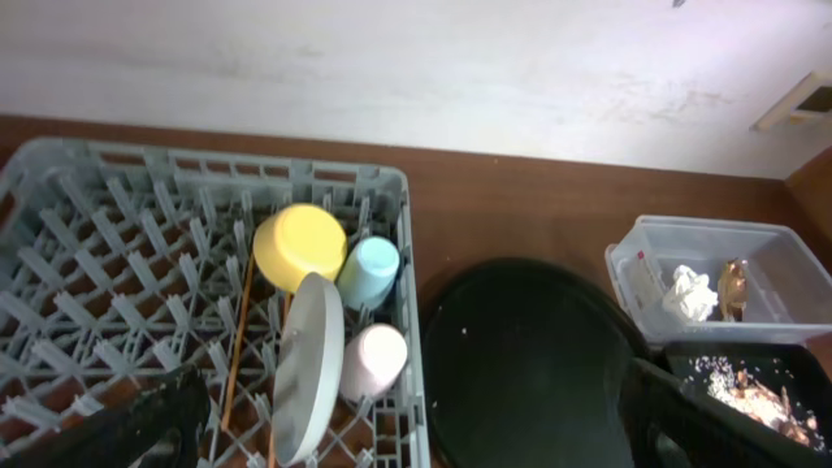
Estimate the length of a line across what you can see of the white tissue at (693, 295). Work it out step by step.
Real size ≈ 7.7 cm
Opposite edges: (673, 287), (715, 305)
Size in the image = √((715 - 673)² + (305 - 287)²) = 46 px
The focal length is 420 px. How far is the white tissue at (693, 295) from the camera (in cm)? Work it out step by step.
Distance = focal length × real size / size in the image = 420 × 7.7 / 46 = 70.3 cm
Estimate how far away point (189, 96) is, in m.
0.670
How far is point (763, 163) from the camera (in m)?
0.949
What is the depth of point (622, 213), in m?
0.816
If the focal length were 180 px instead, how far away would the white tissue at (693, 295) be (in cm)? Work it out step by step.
Distance = focal length × real size / size in the image = 180 × 7.7 / 46 = 30.1 cm
